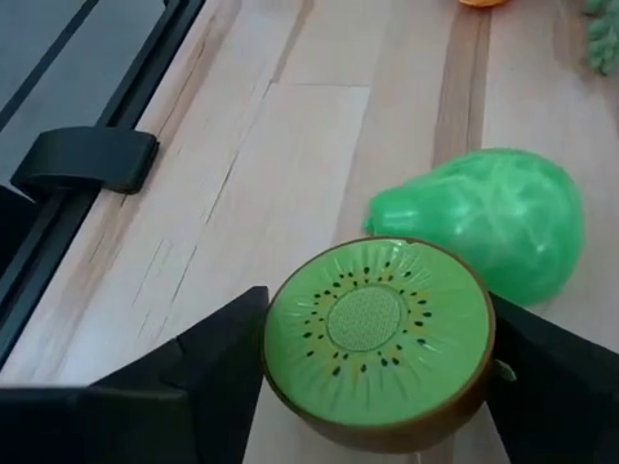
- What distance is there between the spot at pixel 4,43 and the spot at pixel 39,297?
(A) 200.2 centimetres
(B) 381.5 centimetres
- A
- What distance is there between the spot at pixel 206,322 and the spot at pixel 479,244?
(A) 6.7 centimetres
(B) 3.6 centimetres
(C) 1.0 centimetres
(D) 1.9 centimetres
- A
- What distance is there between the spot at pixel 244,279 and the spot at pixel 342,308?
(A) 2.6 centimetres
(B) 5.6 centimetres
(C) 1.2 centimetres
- B
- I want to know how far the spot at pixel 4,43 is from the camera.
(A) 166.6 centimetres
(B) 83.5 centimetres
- A
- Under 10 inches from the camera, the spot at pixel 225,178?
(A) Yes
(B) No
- A
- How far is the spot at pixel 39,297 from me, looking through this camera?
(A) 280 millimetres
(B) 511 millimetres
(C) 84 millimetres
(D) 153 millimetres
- D
